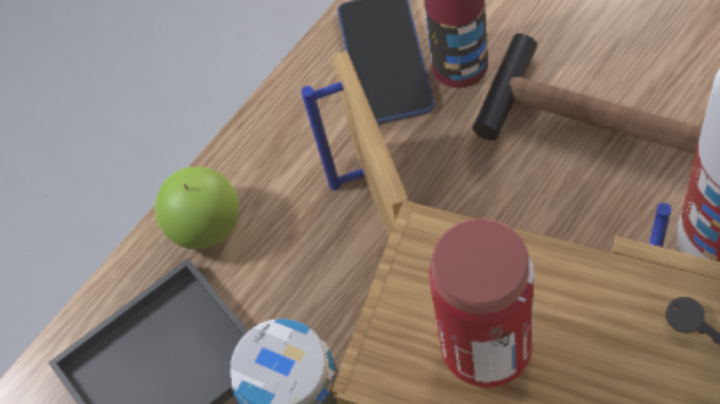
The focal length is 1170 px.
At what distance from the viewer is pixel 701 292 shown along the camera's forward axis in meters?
0.857

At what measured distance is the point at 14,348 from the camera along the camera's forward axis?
177.8 cm

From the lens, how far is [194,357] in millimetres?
1052

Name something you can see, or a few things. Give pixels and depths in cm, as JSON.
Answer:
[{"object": "key", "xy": [692, 320], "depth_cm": 84.4}, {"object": "jar", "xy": [288, 389], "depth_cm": 89.0}, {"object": "phone", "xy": [387, 55], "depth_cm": 117.8}]

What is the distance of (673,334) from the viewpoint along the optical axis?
0.844 metres

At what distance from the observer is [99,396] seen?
1.045 meters

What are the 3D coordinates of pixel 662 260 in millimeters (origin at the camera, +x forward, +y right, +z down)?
(872, 225, 44)

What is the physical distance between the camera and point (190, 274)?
1.092 metres

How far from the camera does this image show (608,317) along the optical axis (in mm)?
857

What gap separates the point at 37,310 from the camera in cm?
180.5

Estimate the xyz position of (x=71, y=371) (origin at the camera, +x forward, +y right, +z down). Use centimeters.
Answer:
(106.0, -26.1, 15.3)
